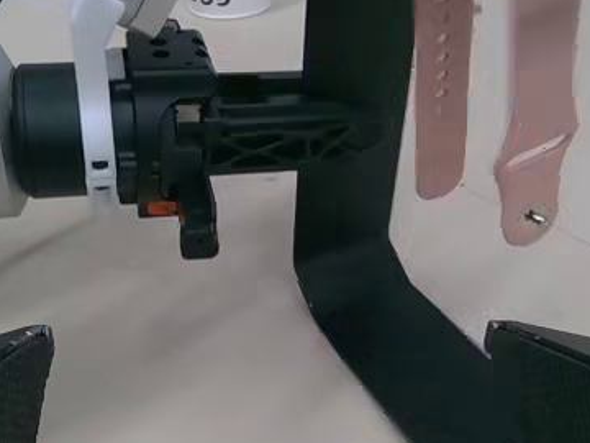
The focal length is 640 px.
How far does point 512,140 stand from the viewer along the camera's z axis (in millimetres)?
193

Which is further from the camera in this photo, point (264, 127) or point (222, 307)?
point (222, 307)

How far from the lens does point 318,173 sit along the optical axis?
26.7 centimetres

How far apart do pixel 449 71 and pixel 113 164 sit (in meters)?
0.112

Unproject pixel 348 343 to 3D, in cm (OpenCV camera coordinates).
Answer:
(2.2, 5.2, 27.8)

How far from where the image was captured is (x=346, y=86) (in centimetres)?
23.8

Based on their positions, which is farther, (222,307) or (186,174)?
(222,307)

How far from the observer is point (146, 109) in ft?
0.704

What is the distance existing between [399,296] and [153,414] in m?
0.120

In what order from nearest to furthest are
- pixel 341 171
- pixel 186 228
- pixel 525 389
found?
pixel 525 389 < pixel 186 228 < pixel 341 171

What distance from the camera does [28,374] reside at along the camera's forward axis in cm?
8.6

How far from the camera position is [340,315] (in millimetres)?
289

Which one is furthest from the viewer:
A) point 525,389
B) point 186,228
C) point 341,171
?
point 341,171

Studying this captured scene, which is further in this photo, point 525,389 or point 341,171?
point 341,171

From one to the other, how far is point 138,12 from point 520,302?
0.207 metres

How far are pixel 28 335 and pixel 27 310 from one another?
222mm

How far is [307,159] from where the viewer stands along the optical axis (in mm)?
242

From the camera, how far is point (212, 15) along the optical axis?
0.590 m

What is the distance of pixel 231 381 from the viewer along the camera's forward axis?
10.37 inches

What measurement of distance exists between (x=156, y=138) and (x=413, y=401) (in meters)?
0.139

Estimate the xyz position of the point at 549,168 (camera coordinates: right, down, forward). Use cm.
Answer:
(7.3, -1.5, 20.0)

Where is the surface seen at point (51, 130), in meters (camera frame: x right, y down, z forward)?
(-0.083, -0.031, 0.215)

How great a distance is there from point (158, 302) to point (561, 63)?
194 millimetres
